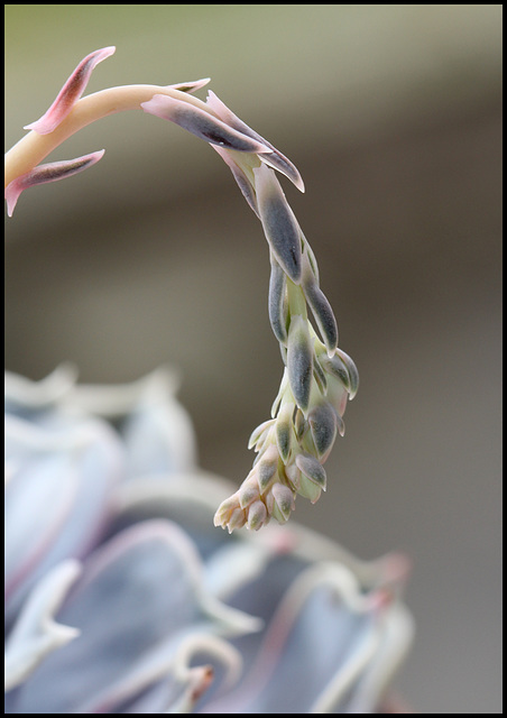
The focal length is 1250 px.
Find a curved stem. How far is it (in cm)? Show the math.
Pixel: (85, 117)
Opposite edges: (5, 159), (180, 90)
Size in the image = √((180 - 5)² + (159 - 90)²) = 188 px
True size ≈ 2.5 cm
Depth = focal length · true size / size in the image = 1250 · 2.5 / 188 = 16.6 cm
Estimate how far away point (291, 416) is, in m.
0.165
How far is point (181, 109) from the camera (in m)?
0.158
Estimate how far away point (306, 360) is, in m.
0.161
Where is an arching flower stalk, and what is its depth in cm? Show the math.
Pixel: (288, 283)
Opposite edges: (103, 51), (325, 485)
Size in the image = √((325 - 103)² + (485 - 51)²) = 487 px
True size ≈ 6.4 cm
Depth = focal length · true size / size in the image = 1250 · 6.4 / 487 = 16.4 cm
